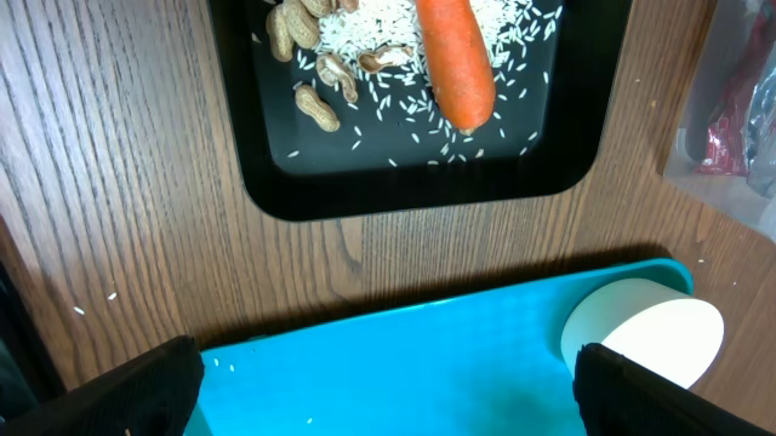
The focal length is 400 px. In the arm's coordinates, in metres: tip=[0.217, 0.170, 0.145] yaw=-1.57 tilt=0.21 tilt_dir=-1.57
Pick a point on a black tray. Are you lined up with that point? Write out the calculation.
Black tray: at (337, 182)
Where the gripper would land: (333, 165)
Offset right in the image ~ 0.001 m
Offset up in the image ~ -0.009 m
Image right, in the arm's axes = (cos(yaw), sin(yaw)) = (cos(-1.57), sin(-1.57)) = (0.001, -1.000)
Image up, in the arm's axes = (-sin(yaw), cos(yaw)) = (1.000, 0.001)
Move = offset right * image right + offset up * image up = 0.001 * (0.001, -1.000) + (-0.009) * (1.000, 0.001) = (-0.009, -0.001) m
Goal = tip + move = (0.217, 0.170) + (-0.009, -0.001) = (0.208, 0.169) m
Length of the move = sqrt((-0.009)**2 + (-0.001)**2) = 0.009 m
Lined up (within 0.02 m)? 0.009 < 0.02, so yes
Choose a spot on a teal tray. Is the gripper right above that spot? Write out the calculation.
Teal tray: at (445, 367)
Where the gripper would land: (333, 165)
Offset right in the image ~ 0.081 m
Offset up in the image ~ -0.178 m
Image right, in the arm's axes = (cos(yaw), sin(yaw)) = (cos(-1.57), sin(-1.57)) = (0.001, -1.000)
Image up, in the arm's axes = (-sin(yaw), cos(yaw)) = (1.000, 0.001)
Move = offset right * image right + offset up * image up = 0.081 * (0.001, -1.000) + (-0.178) * (1.000, 0.001) = (-0.178, -0.081) m
Goal = tip + move = (0.217, 0.170) + (-0.178, -0.081) = (0.039, 0.089) m
Length of the move = sqrt((-0.178)**2 + (-0.081)**2) = 0.196 m
Lined up (within 0.02 m)? 0.196 >= 0.02, so no
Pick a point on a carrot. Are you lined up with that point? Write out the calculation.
Carrot: at (456, 52)
Where the gripper would land: (333, 165)
Offset right in the image ~ 0.059 m
Offset up in the image ~ 0.062 m
Image right, in the arm's axes = (cos(yaw), sin(yaw)) = (cos(-1.57), sin(-1.57)) = (0.001, -1.000)
Image up, in the arm's axes = (-sin(yaw), cos(yaw)) = (1.000, 0.001)
Move = offset right * image right + offset up * image up = 0.059 * (0.001, -1.000) + 0.062 * (1.000, 0.001) = (0.062, -0.059) m
Goal = tip + move = (0.217, 0.170) + (0.062, -0.059) = (0.279, 0.111) m
Length of the move = sqrt(0.062**2 + (-0.059)**2) = 0.086 m
Lined up (within 0.02 m)? 0.086 >= 0.02, so no
